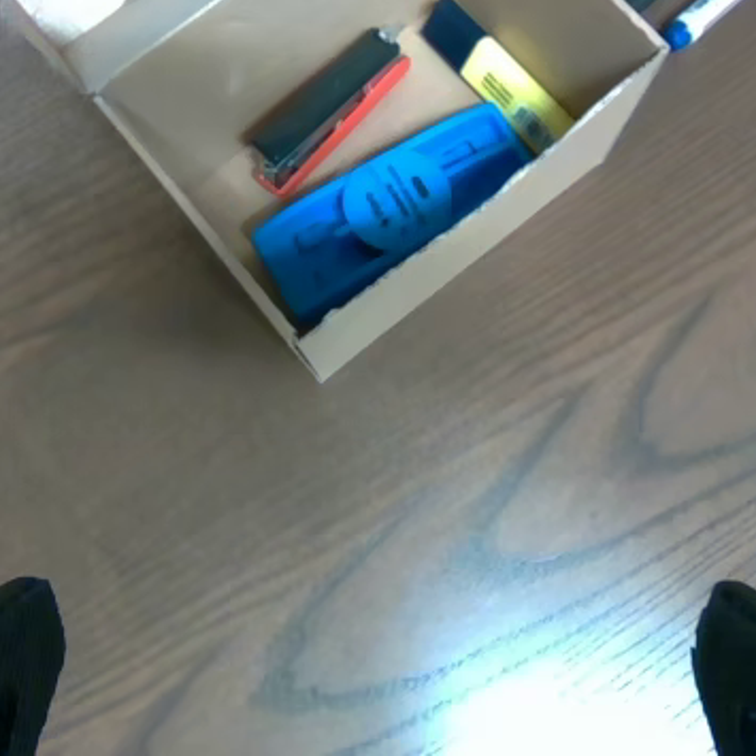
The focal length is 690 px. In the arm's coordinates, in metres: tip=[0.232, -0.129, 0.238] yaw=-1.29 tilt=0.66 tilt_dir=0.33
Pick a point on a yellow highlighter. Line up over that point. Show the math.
Yellow highlighter: at (473, 52)
Where the gripper would land: (386, 545)
Offset right in the picture ~ 0.045 m
Offset up in the picture ~ 0.252 m
Picture right, in the arm's axes = (cos(yaw), sin(yaw)) = (cos(-1.29), sin(-1.29)) = (0.277, -0.961)
Picture up, in the arm's axes = (-sin(yaw), cos(yaw)) = (0.961, 0.277)
Move = offset right * picture right + offset up * picture up = 0.045 * (0.277, -0.961) + 0.252 * (0.961, 0.277) = (0.255, 0.027) m
Goal = tip + move = (0.232, -0.129) + (0.255, 0.027) = (0.487, -0.102) m
Distance to move = sqrt(0.255**2 + 0.027**2) = 0.256 m
Lined up to begin with (within 0.02 m)? 0.256 >= 0.02, so no
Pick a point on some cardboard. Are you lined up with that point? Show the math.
Cardboard: at (188, 60)
Where the gripper would land: (386, 545)
Offset right in the picture ~ -0.087 m
Offset up in the picture ~ 0.208 m
Picture right, in the arm's axes = (cos(yaw), sin(yaw)) = (cos(-1.29), sin(-1.29)) = (0.277, -0.961)
Picture up, in the arm's axes = (-sin(yaw), cos(yaw)) = (0.961, 0.277)
Move = offset right * picture right + offset up * picture up = -0.087 * (0.277, -0.961) + 0.208 * (0.961, 0.277) = (0.176, 0.141) m
Goal = tip + move = (0.232, -0.129) + (0.176, 0.141) = (0.408, 0.012) m
Distance to move = sqrt(0.176**2 + 0.141**2) = 0.226 m
Lined up (within 0.02 m)? 0.226 >= 0.02, so no
